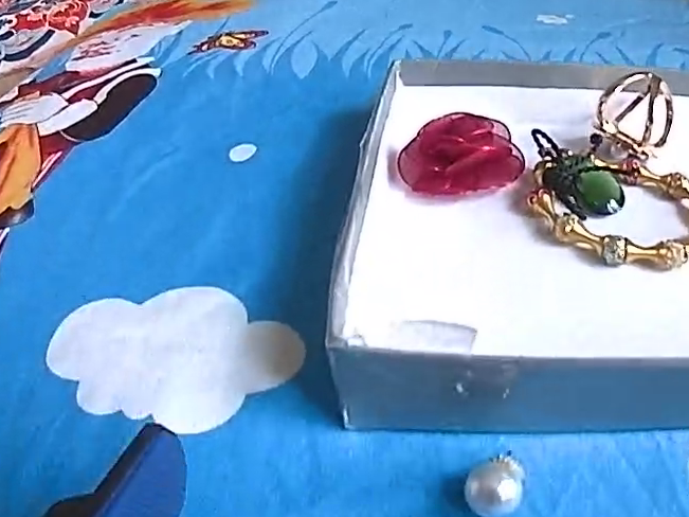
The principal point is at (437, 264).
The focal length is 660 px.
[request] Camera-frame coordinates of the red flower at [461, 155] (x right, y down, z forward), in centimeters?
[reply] (0.8, -3.6, 23.8)
